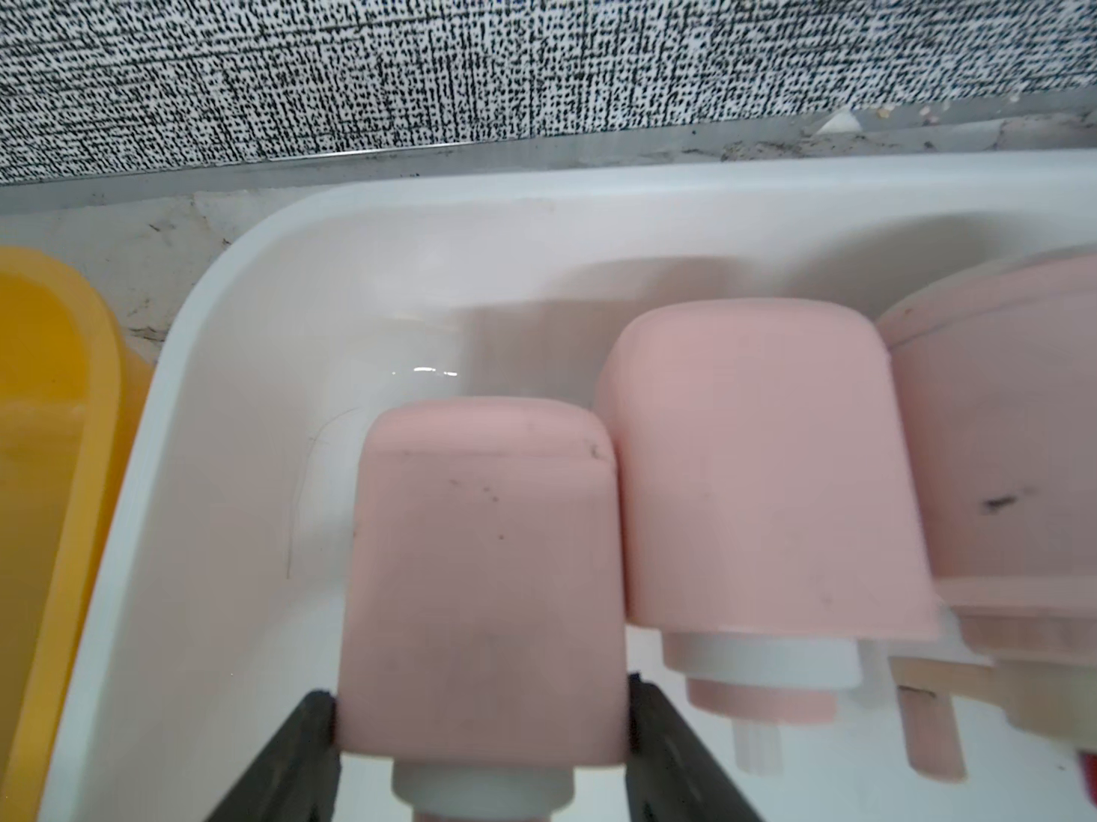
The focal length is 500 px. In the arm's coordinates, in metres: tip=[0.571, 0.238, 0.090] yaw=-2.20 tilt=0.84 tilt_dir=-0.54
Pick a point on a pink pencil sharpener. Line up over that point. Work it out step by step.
Pink pencil sharpener: pixel (483, 592)
Where the gripper would land: (482, 722)
Gap right in the image ≈ 0.001 m
Gap up in the image ≈ 0.021 m
Image right, in the arm's axes = (cos(yaw), sin(yaw)) = (cos(-2.20), sin(-2.20)) = (-0.589, -0.808)
Image up, in the arm's axes = (-sin(yaw), cos(yaw)) = (0.808, -0.589)
Move = gap right * image right + gap up * image up = 0.001 * (-0.589, -0.808) + 0.021 * (0.808, -0.589) = (0.016, -0.013) m
Goal = tip + move = (0.571, 0.238) + (0.016, -0.013) = (0.587, 0.225) m
Distance to move = sqrt(0.016^2 + (-0.013)^2) = 0.021 m
Lined up before moving (within 0.02 m)? 0.021 >= 0.02, so no
